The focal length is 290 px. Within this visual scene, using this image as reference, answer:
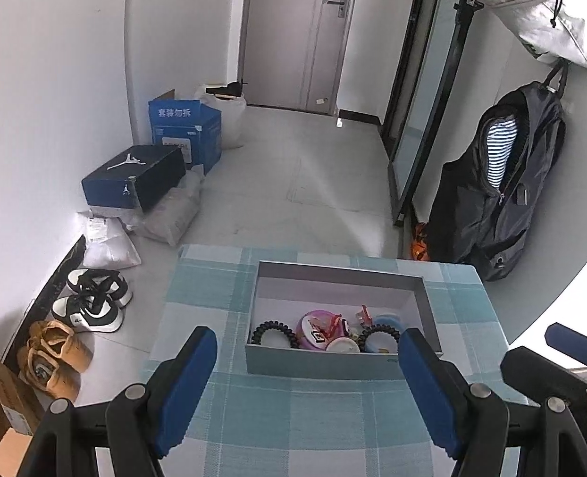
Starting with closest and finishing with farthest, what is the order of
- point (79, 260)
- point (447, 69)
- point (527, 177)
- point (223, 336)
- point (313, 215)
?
point (223, 336) → point (527, 177) → point (447, 69) → point (79, 260) → point (313, 215)

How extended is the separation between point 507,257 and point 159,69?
1.54 meters

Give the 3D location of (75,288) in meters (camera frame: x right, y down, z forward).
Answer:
(-0.681, 0.141, 0.710)

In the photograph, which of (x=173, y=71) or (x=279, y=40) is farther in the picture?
(x=279, y=40)

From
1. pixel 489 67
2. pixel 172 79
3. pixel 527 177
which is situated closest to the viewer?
pixel 527 177

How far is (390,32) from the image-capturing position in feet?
5.71

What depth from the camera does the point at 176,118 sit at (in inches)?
45.33

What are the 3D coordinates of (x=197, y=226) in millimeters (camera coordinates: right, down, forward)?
(-361, -49, 1060)

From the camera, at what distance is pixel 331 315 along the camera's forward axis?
30.3 centimetres

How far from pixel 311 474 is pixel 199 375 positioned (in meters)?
0.19

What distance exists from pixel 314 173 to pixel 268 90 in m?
1.25

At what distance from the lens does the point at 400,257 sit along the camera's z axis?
101.1 centimetres

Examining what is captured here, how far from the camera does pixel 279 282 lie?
1.014 ft

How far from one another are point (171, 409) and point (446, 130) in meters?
1.11

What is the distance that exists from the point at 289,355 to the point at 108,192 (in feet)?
2.92

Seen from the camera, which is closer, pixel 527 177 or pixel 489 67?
pixel 527 177

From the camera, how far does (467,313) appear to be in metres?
0.34

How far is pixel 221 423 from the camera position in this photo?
21.9cm

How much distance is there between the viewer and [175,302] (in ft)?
1.02

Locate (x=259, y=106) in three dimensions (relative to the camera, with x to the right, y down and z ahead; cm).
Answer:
(-29.1, -111.7, 227.9)

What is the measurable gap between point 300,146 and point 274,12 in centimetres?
124.8

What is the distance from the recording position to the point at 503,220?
0.44 meters

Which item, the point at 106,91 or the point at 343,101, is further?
the point at 343,101
